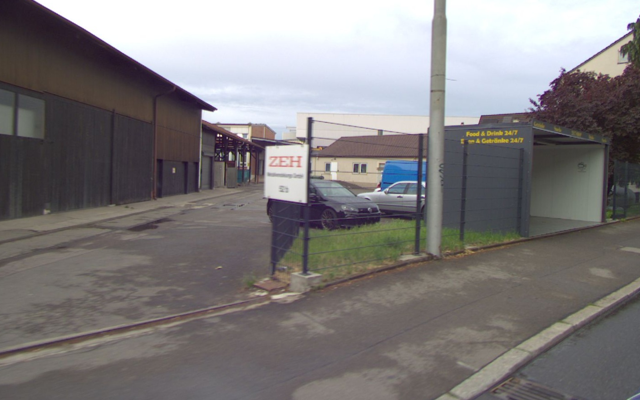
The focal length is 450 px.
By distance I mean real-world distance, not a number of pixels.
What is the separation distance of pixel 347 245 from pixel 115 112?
48.0ft

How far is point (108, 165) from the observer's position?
1817 cm

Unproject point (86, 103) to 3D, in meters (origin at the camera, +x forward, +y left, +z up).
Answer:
(16.20, 8.86, 3.50)

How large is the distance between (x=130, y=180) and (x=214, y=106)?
11732 millimetres

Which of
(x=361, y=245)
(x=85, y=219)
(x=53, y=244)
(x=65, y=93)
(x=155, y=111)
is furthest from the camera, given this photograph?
(x=155, y=111)

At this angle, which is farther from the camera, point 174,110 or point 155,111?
point 174,110

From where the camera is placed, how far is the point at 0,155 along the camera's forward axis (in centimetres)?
1186

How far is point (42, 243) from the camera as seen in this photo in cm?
955

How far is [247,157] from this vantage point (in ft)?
226

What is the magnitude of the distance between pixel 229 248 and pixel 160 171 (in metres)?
16.7

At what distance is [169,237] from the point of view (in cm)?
1082

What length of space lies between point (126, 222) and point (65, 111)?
15.5ft

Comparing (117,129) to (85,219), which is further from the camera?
(117,129)

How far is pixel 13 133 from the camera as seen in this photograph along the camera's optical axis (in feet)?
40.7

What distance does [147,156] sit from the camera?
72.2 feet

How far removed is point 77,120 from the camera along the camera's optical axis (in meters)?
15.6

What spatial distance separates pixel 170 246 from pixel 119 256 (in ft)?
4.65

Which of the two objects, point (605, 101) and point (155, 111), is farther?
point (155, 111)

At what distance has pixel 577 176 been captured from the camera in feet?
49.8

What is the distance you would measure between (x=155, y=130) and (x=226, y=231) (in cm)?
1292

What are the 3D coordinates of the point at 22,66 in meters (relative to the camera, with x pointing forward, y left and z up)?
(12.49, 8.86, 3.80)

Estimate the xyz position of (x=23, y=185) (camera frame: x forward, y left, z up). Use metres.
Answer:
(12.88, 8.96, 0.40)

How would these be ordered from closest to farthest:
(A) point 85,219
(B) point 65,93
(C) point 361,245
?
(C) point 361,245
(A) point 85,219
(B) point 65,93
